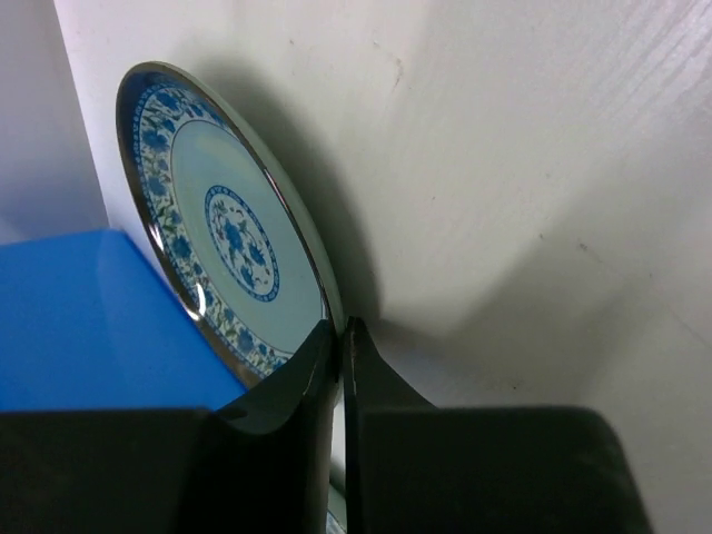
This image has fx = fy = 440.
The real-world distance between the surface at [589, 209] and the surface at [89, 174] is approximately 0.433 m.
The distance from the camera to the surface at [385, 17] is 0.096 m.
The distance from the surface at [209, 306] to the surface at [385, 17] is 0.192 m.
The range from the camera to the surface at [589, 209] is 0.079 m.
